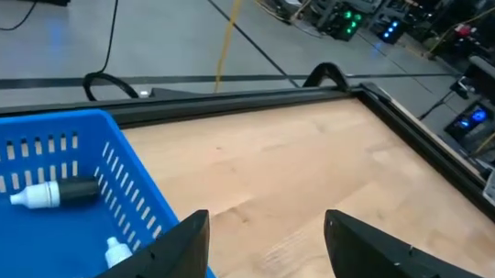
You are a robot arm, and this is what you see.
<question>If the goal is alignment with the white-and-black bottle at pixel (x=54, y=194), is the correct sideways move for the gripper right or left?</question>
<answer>left</answer>
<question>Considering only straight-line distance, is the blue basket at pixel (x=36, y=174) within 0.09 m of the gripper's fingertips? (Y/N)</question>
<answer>N</answer>
